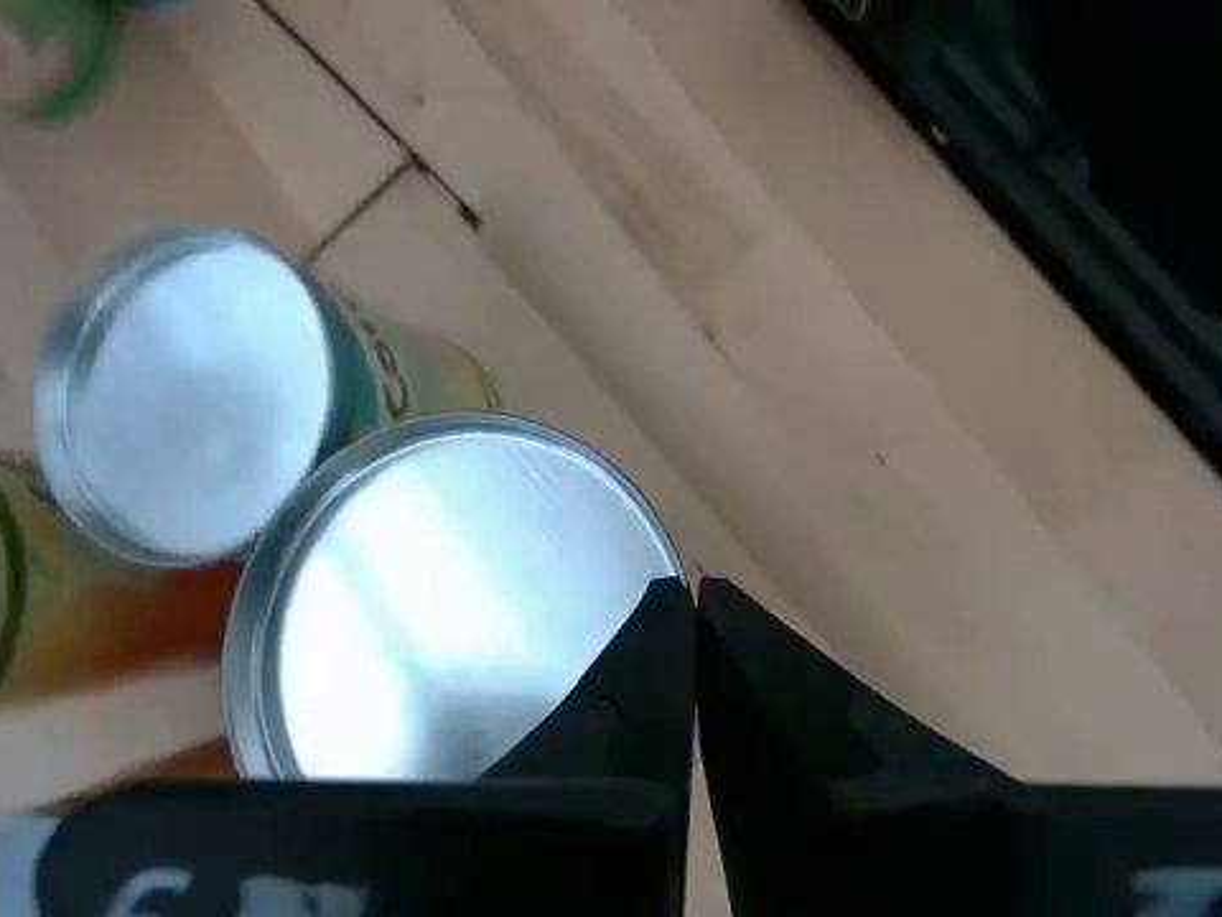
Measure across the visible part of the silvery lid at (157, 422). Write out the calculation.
Physical span ~ 6.7 cm
Edge pixels: (74, 518), (294, 267)
Apparent span = sqrt((294 - 74)**2 + (518 - 267)**2) = 334 px
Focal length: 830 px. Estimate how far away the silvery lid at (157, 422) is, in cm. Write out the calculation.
Depth = focal length * physical span / apparent span = 830 * 6.7 / 334 = 16.6 cm
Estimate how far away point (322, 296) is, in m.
0.16
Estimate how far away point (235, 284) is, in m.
0.17
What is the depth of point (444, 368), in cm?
22.7
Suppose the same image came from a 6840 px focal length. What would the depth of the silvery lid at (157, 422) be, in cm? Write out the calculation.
Depth = focal length * physical span / apparent span = 6840 * 6.7 / 334 = 137.2 cm
